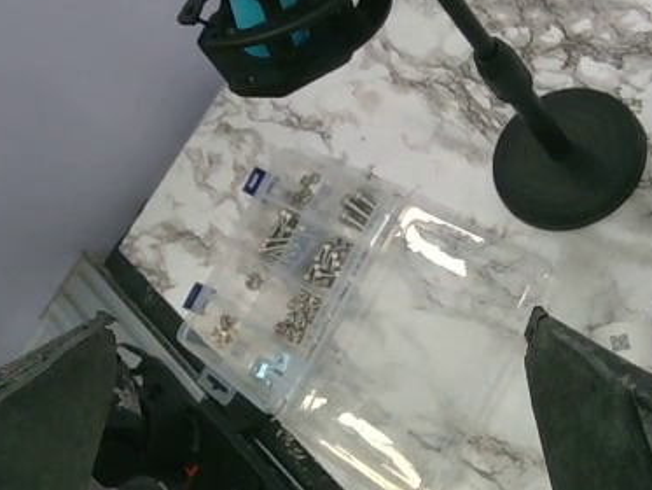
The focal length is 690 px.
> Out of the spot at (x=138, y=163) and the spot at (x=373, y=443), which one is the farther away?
the spot at (x=138, y=163)
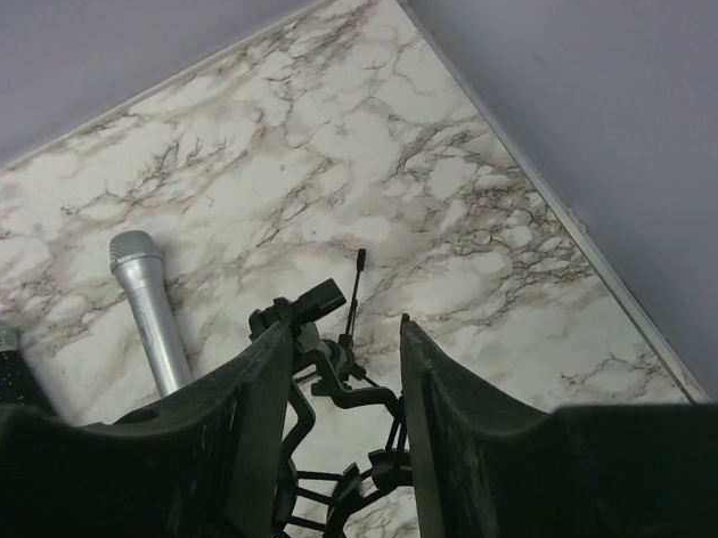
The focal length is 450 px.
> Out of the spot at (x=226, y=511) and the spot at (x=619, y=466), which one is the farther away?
the spot at (x=226, y=511)
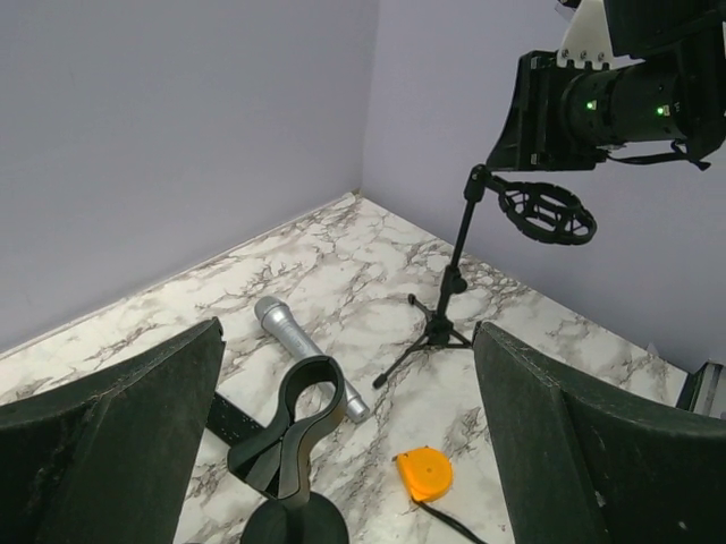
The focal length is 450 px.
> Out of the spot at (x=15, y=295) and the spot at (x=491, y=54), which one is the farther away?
the spot at (x=491, y=54)
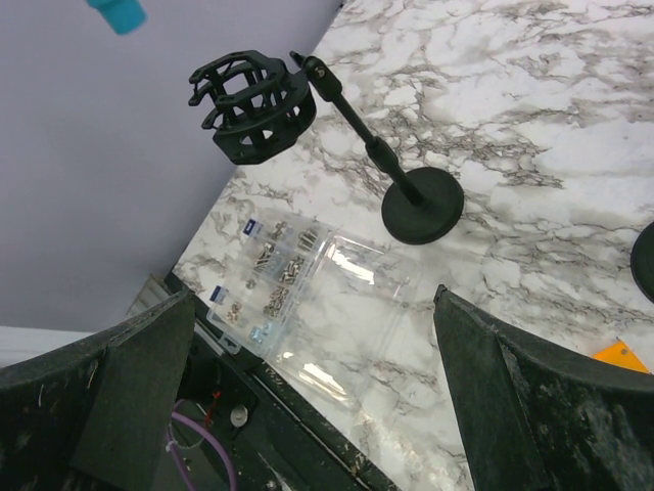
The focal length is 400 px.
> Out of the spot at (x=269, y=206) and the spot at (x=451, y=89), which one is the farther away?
the spot at (x=269, y=206)
